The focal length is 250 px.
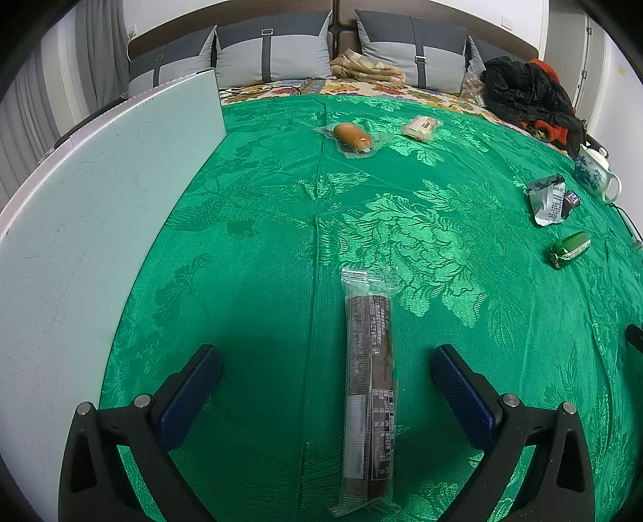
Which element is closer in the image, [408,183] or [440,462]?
[440,462]

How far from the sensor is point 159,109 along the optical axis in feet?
0.438

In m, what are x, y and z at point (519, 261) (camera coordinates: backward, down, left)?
(-0.147, -0.012, -0.150)

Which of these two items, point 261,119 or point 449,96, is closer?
point 261,119

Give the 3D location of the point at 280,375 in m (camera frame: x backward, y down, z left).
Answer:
(-0.107, 0.046, 0.021)

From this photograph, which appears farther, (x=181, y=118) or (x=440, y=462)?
(x=181, y=118)

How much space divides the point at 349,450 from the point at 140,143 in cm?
23.0

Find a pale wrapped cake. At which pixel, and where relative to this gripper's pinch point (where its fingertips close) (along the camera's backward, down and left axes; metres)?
[421, 127], offset (-0.120, -0.220, -0.120)

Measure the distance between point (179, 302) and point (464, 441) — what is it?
17.0cm

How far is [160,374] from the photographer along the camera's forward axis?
103 millimetres

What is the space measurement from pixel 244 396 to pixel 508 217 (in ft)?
0.807

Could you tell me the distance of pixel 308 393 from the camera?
10.2cm

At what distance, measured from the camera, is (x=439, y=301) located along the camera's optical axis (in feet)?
0.425

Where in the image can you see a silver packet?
[549,200]

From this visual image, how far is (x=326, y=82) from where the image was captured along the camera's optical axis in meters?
0.794

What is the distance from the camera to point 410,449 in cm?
8.5

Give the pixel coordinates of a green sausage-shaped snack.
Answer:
(570, 250)

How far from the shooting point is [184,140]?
183mm

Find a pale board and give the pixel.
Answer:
(80, 224)

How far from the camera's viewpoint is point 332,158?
221 millimetres

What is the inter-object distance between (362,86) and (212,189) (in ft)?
2.977
